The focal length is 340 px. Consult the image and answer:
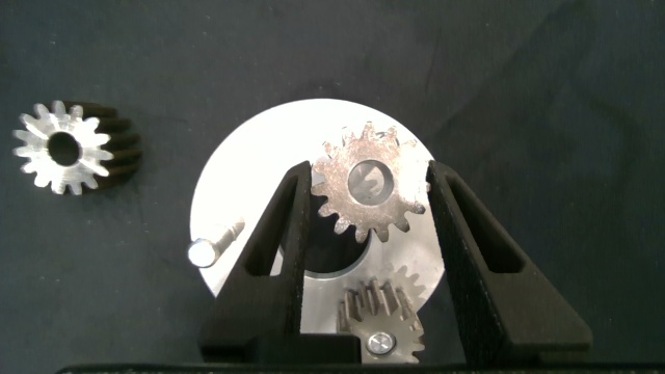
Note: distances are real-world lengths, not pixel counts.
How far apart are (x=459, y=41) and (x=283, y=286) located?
0.495 feet

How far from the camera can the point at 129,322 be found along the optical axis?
0.636ft

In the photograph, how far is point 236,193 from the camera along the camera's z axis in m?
0.173

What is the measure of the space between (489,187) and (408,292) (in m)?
0.072

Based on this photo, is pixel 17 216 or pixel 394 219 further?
pixel 17 216

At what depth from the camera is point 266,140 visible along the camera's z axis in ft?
0.550

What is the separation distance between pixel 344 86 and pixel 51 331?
217 mm

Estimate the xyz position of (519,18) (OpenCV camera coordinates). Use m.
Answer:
(0.089, -0.083, 0.165)

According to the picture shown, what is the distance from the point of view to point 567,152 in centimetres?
17.7

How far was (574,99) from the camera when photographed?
0.565 feet

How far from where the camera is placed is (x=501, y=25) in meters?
0.165

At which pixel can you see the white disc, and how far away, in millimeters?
(249,197), 174 millimeters

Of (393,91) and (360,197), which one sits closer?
(360,197)

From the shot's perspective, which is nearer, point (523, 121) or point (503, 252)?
point (503, 252)

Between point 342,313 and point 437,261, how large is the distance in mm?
58

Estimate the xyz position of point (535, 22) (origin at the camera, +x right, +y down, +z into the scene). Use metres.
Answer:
(0.098, -0.082, 0.165)

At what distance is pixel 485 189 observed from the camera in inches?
7.12

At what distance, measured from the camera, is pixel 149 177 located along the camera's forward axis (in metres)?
0.178
